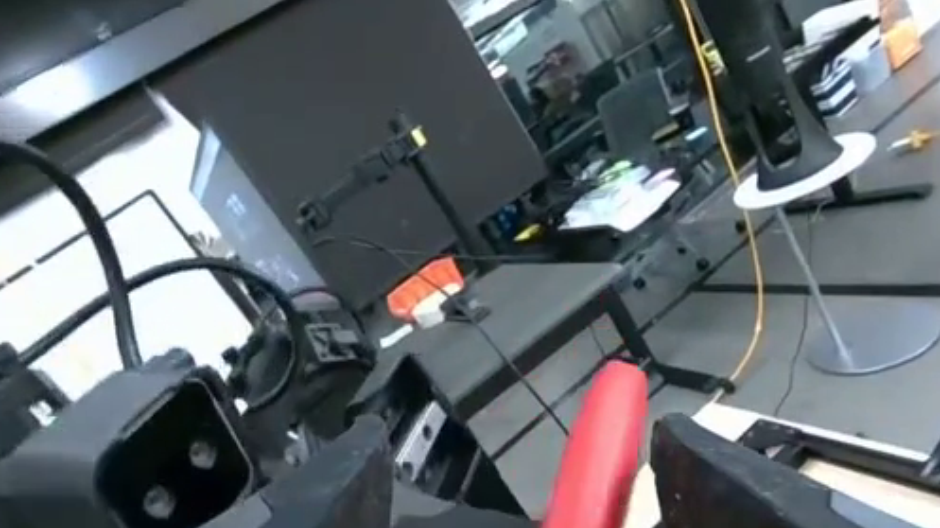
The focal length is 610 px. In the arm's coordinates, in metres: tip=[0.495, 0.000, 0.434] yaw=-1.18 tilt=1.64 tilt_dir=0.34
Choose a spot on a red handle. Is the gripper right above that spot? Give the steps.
Red handle: at (594, 489)
Going straight down, the gripper lands at: (558, 485)
Offset right in the image ≈ 0.005 m
Offset up in the image ≈ -0.003 m
Image right, in the arm's axes = (cos(yaw), sin(yaw)) = (cos(-1.18), sin(-1.18)) = (0.381, -0.925)
Image up, in the arm's axes = (-sin(yaw), cos(yaw)) = (0.925, 0.381)
Move = offset right × image right + offset up × image up = 0.005 × (0.381, -0.925) + (-0.003) × (0.925, 0.381) = (-0.001, -0.006) m
New position = tip + move = (0.495, 0.000) + (-0.001, -0.006) = (0.494, -0.006) m
Length of the move = √((-0.001)² + (-0.006)²) = 0.006 m
Lined up (within 0.02 m)? 0.006 < 0.02, so yes
